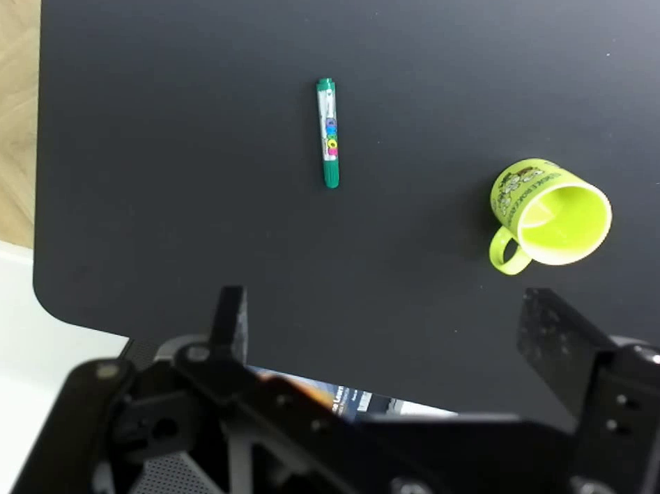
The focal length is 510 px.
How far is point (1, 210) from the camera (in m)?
1.437
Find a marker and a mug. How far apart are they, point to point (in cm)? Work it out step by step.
Marker: pixel (326, 84), depth: about 52.6 cm
Mug: pixel (553, 213), depth: about 57.0 cm
Offset in the image plane: about 28.6 cm
Depth offset = 57.0 - 52.6 = 4.4 cm
Distance = sqrt(offset in the image plane^2 + depth offset^2) = sqrt(28.6^2 + 4.4^2) = 28.9 cm
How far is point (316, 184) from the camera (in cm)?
59.3
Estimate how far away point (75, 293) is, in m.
0.673
